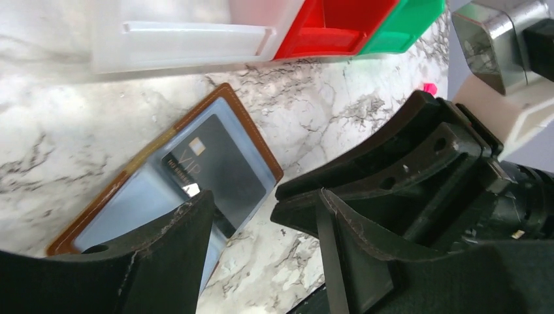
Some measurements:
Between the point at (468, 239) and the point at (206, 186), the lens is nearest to the point at (468, 239).
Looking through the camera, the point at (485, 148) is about 13 cm away.
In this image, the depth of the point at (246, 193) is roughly 23 cm.
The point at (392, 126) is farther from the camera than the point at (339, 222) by 8 cm.
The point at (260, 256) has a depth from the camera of 27 cm.
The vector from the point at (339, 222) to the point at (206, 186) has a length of 13 cm.
